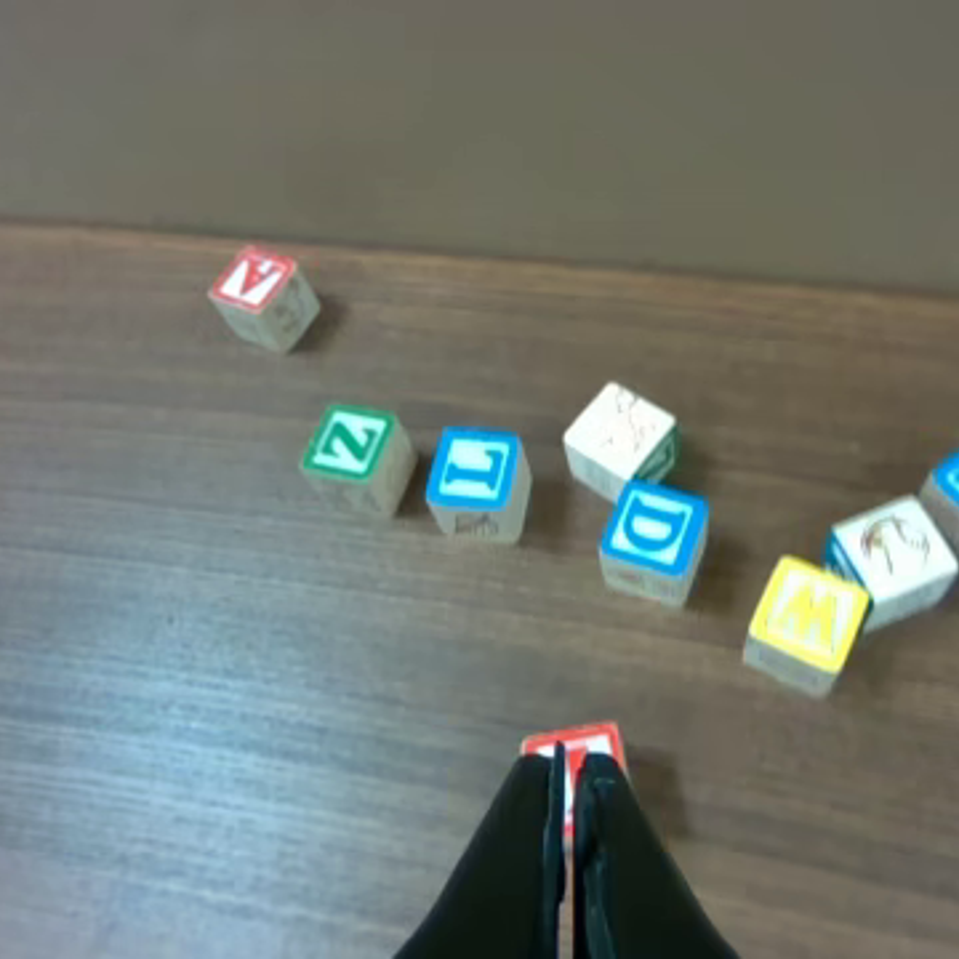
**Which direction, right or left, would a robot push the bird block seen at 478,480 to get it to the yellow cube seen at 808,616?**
right

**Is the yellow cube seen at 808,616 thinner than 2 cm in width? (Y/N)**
N

